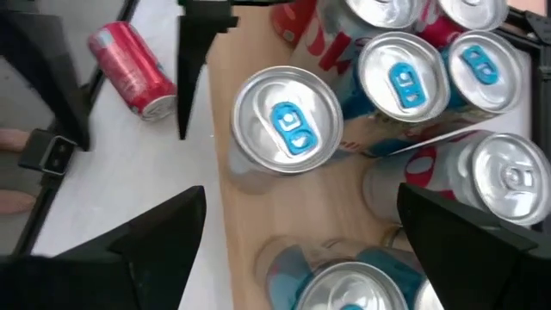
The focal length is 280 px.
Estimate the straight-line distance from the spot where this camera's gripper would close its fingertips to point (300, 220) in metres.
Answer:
0.152

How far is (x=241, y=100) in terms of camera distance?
127mm

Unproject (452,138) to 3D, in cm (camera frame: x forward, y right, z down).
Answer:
(18.0, 11.6, -1.0)

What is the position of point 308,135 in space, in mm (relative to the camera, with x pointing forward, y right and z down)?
(129, 16, -8)

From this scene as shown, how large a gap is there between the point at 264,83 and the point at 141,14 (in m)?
0.397

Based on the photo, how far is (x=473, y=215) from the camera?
0.081 m

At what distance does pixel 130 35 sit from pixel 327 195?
31.3cm

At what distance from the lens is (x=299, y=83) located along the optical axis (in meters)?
0.134

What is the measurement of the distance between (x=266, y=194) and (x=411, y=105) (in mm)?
149

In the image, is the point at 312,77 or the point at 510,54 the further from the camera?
the point at 510,54

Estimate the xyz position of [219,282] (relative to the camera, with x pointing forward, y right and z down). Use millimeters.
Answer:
(365, -72, 169)

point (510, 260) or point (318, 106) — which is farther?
point (318, 106)

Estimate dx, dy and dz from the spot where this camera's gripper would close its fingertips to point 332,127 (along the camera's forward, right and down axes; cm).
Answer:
(2.4, 1.7, -3.1)

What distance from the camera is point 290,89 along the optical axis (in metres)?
0.132

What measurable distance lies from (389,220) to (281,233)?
0.321 feet

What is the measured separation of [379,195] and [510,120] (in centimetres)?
45.8

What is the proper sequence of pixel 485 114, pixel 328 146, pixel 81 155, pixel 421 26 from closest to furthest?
pixel 328 146
pixel 485 114
pixel 421 26
pixel 81 155

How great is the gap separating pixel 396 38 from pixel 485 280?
12.6 cm

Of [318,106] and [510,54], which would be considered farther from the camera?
[510,54]

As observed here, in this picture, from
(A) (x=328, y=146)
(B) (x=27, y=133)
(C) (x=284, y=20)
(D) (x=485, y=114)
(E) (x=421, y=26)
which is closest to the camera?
(A) (x=328, y=146)

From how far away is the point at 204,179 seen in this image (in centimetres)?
39.0

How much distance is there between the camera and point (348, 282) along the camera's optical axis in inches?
4.75

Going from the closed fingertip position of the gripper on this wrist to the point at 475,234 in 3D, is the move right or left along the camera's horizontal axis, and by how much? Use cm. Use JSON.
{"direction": "right", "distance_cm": 4.2}

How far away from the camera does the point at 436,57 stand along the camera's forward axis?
15.2 centimetres

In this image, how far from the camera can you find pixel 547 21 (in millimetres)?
561

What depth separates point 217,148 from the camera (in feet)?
0.838

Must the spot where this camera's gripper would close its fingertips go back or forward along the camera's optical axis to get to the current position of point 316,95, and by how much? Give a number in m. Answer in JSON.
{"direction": "forward", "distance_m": 0.025}
